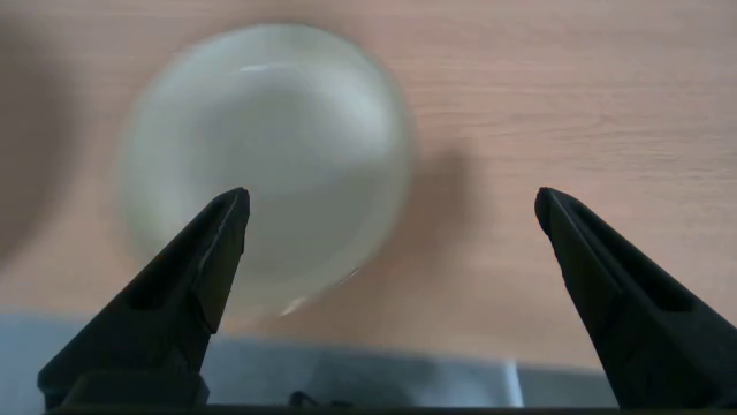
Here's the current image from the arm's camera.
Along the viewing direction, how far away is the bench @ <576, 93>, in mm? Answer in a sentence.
From where the picture was taken, the bench @ <576, 93> is about 179 mm away.
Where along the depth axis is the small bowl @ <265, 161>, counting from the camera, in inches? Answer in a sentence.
The camera is separated from the small bowl @ <265, 161> by 7.1 in.
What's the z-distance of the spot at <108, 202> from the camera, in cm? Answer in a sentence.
The camera is separated from the spot at <108, 202> by 18.2 cm.
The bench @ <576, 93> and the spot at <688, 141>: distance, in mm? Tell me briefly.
Straight-line distance, the bench @ <576, 93> to the spot at <688, 141>: 51 mm.
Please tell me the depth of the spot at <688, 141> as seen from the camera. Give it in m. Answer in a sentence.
The spot at <688, 141> sits 0.166 m from the camera.
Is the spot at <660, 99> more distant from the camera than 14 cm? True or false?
True
